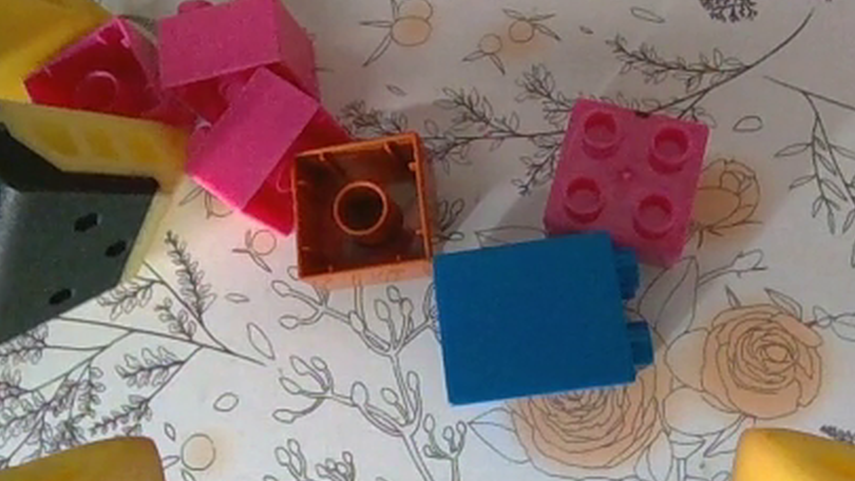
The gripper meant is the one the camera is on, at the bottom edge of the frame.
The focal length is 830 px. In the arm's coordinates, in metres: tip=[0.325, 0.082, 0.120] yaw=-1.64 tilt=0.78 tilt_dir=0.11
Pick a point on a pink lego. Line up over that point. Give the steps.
Pink lego: pixel (628, 174)
Spot straight below the gripper: (528, 456)
Gap right in the picture ~ 0.028 m
Gap up in the picture ~ 0.060 m
Picture right, in the arm's axes = (cos(yaw), sin(yaw)) = (cos(-1.64), sin(-1.64)) = (-0.069, -0.998)
Picture up, in the arm's axes = (-sin(yaw), cos(yaw)) = (0.998, -0.069)
Move = gap right * picture right + gap up * picture up = 0.028 * (-0.069, -0.998) + 0.060 * (0.998, -0.069) = (0.058, -0.032) m
Goal = tip + move = (0.325, 0.082) + (0.058, -0.032) = (0.383, 0.050) m
Length of the move = sqrt(0.058**2 + (-0.032)**2) = 0.066 m
Lined up to begin with (within 0.02 m)? 0.066 >= 0.02, so no
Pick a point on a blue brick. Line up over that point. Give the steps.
Blue brick: pixel (533, 321)
Spot straight below the gripper: (528, 456)
Gap right in the picture ~ 0.005 m
Gap up in the picture ~ 0.027 m
Picture right, in the arm's axes = (cos(yaw), sin(yaw)) = (cos(-1.64), sin(-1.64)) = (-0.069, -0.998)
Picture up, in the arm's axes = (-sin(yaw), cos(yaw)) = (0.998, -0.069)
Move = gap right * picture right + gap up * picture up = 0.005 * (-0.069, -0.998) + 0.027 * (0.998, -0.069) = (0.027, -0.007) m
Goal = tip + move = (0.325, 0.082) + (0.027, -0.007) = (0.352, 0.075) m
Length of the move = sqrt(0.027**2 + (-0.007)**2) = 0.028 m
Lined up to begin with (within 0.02 m)? 0.028 >= 0.02, so no
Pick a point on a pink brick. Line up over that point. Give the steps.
Pink brick: pixel (214, 45)
Spot straight below the gripper: (528, 456)
Gap right in the picture ~ -0.068 m
Gap up in the picture ~ 0.097 m
Picture right, in the arm's axes = (cos(yaw), sin(yaw)) = (cos(-1.64), sin(-1.64)) = (-0.069, -0.998)
Picture up, in the arm's axes = (-sin(yaw), cos(yaw)) = (0.998, -0.069)
Move = gap right * picture right + gap up * picture up = -0.068 * (-0.069, -0.998) + 0.097 * (0.998, -0.069) = (0.101, 0.061) m
Goal = tip + move = (0.325, 0.082) + (0.101, 0.061) = (0.426, 0.143) m
Length of the move = sqrt(0.101**2 + 0.061**2) = 0.118 m
Lined up to begin with (within 0.02 m)? 0.118 >= 0.02, so no
